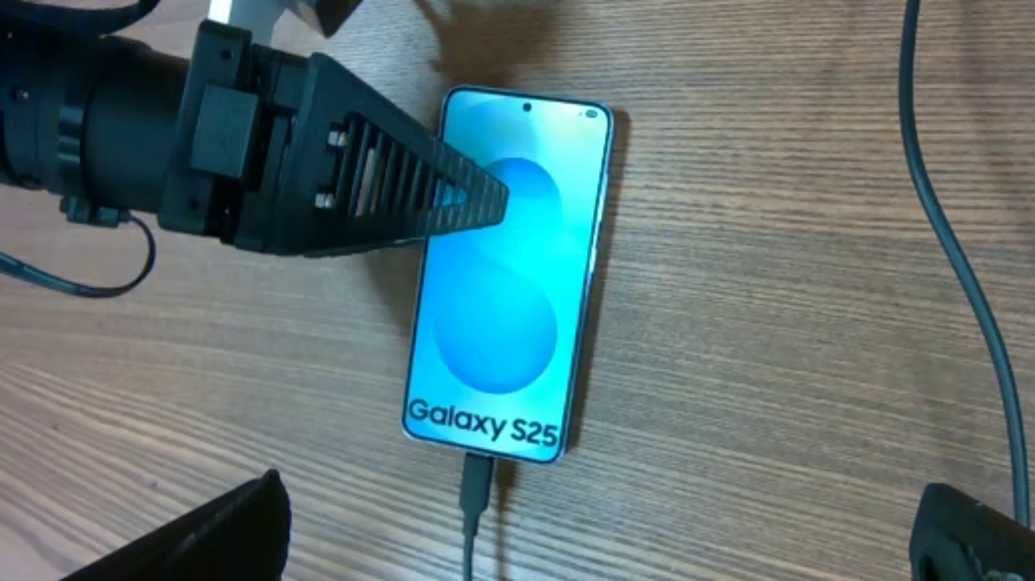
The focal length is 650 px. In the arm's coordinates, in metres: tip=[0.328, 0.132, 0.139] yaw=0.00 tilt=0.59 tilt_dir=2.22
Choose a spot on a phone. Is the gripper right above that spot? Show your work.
Phone: at (508, 274)
Going straight down, the gripper lands at: (760, 384)
Error right in the picture ≈ -0.097 m
Error up in the picture ≈ 0.040 m
Picture right, in the arm's axes = (cos(yaw), sin(yaw)) = (cos(0.00), sin(0.00)) = (1.000, 0.000)
Picture up, in the arm's axes = (-sin(yaw), cos(yaw)) = (0.000, 1.000)
Move = error right × picture right + error up × picture up = -0.097 × (1.000, 0.000) + 0.040 × (0.000, 1.000) = (-0.097, 0.040) m
New position = tip + move = (0.328, 0.132) + (-0.097, 0.040) = (0.231, 0.172) m
Length of the move = √((-0.097)² + 0.040²) = 0.105 m
Lined up (within 0.02 m)? 0.105 ≥ 0.02, so no
